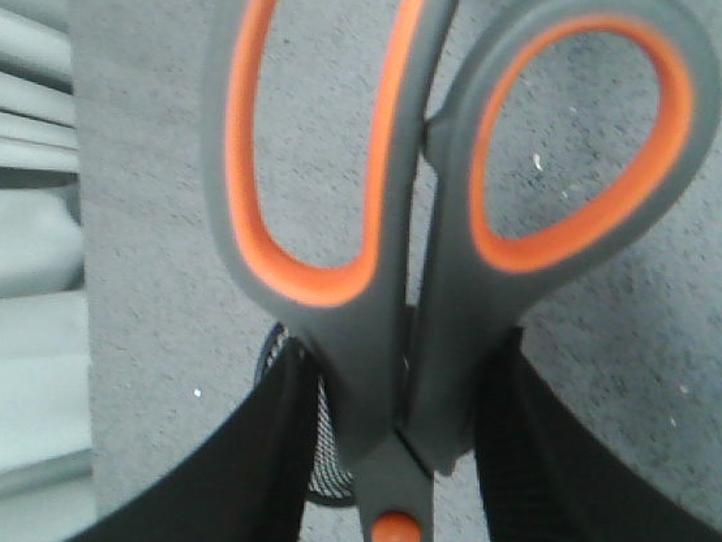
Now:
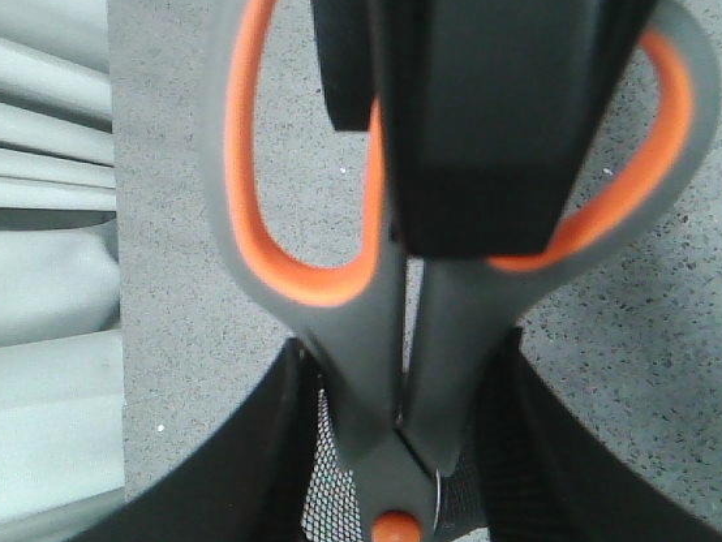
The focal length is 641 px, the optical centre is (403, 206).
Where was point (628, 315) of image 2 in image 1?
hidden
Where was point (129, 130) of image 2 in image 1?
[91, 88]
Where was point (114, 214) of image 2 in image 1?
[75, 175]
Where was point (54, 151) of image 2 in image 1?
[12, 110]
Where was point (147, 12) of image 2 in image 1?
out of view
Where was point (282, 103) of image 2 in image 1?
hidden
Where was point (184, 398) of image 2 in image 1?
[152, 352]
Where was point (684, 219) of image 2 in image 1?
hidden
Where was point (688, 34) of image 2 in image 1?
moved
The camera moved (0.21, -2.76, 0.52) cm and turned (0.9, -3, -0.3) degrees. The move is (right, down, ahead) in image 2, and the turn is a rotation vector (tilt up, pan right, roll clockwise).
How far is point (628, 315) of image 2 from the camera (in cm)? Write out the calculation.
Same point in image 1: hidden, so can't triangulate
Depth ≈ 31.5 cm
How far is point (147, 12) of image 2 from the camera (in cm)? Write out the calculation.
Same point in image 1: out of view, so can't triangulate
Depth ≈ 61.5 cm
